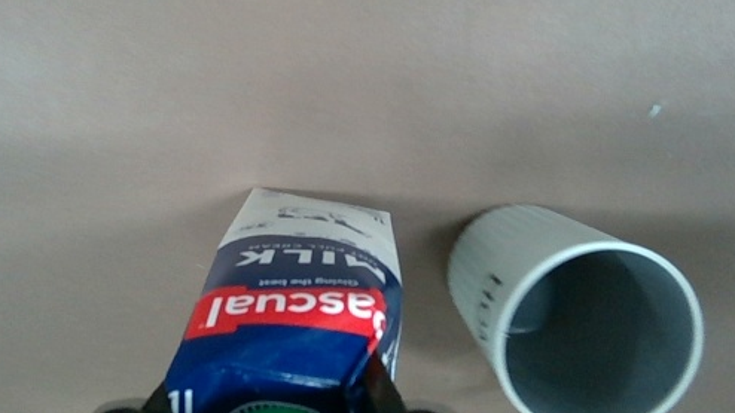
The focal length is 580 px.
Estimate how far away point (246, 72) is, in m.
0.304
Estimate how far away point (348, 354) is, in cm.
13.7
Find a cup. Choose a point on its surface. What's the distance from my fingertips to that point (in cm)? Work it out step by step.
Where the fingertips would meet: at (282, 396), depth ~ 16.4 cm
Cup: at (586, 324), depth ~ 29.5 cm
Forward = object depth - fingertip depth = 29.5 - 16.4 = 13.1 cm
Right of the fingertips ~ 14.8 cm
Down from the fingertips ~ 1.3 cm
Straight-line distance = sqrt(forward**2 + right**2 + down**2) = sqrt(13.1**2 + 14.8**2 + 1.3**2) = 19.8 cm
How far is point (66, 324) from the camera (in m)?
0.323
